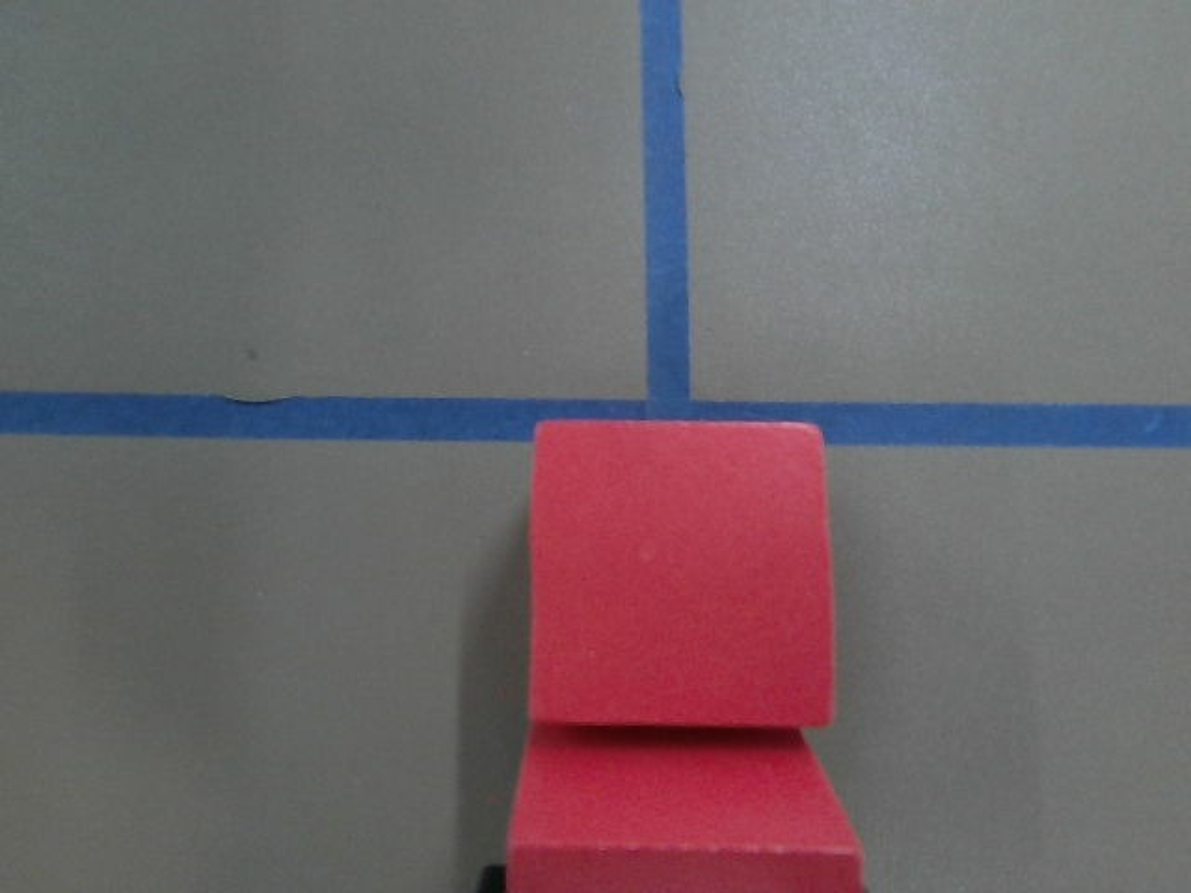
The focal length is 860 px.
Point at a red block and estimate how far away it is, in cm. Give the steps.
Pixel: (683, 549)
Opposite edges: (682, 423), (682, 724)
Span in the image = 724 − 423 = 301 px
Real span ≈ 5.0 cm
Depth = focal length × real span ÷ span in the image = 860 × 5.0 ÷ 301 = 14.3 cm
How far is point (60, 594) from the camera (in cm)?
19.5
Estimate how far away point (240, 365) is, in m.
0.20
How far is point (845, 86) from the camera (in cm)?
20.8
